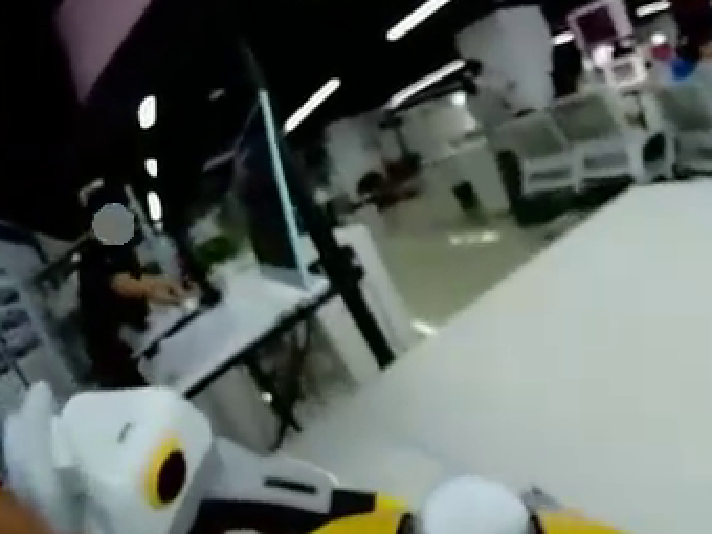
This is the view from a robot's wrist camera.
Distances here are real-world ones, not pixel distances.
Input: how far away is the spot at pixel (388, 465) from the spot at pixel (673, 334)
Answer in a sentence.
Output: Measured in 3D, the distance from the spot at pixel (673, 334) to the spot at pixel (388, 465) is 31.2 centimeters.
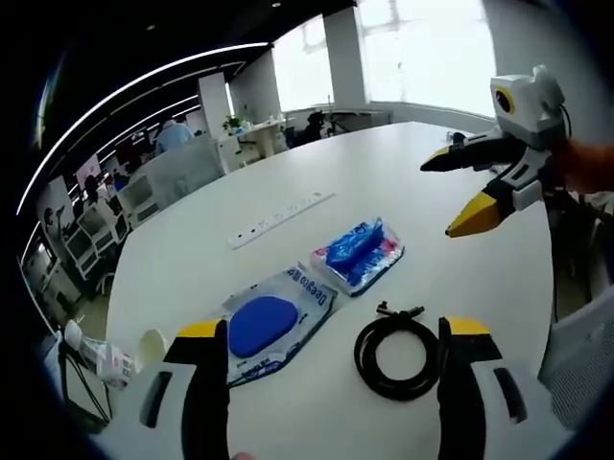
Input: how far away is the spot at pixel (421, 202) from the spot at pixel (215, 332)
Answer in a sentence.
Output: Measured in 3D, the distance from the spot at pixel (215, 332) to the spot at pixel (421, 202) is 48.3 centimeters.
